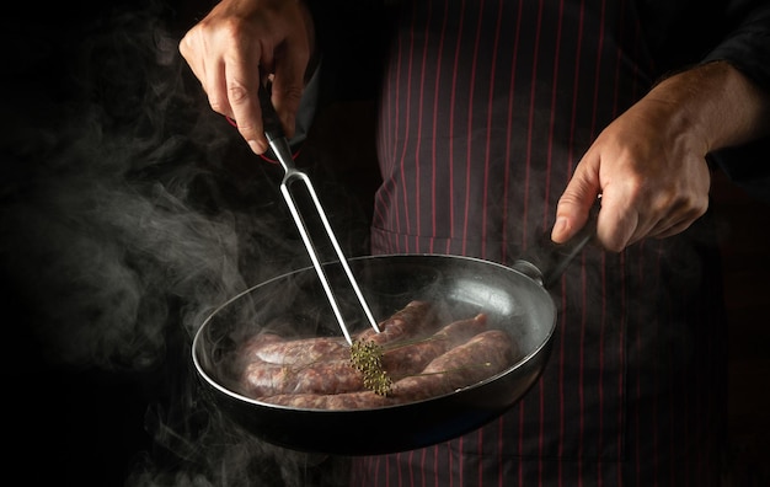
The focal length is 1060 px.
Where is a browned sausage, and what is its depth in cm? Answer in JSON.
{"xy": [331, 401], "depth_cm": 75.9}
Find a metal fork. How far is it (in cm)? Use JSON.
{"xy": [319, 212], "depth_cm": 82.6}
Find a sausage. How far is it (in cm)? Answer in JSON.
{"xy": [340, 346], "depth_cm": 84.3}
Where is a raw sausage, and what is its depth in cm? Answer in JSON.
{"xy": [459, 367], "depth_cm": 79.1}
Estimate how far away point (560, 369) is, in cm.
95.5
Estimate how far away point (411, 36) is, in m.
1.001
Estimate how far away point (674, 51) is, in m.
0.936
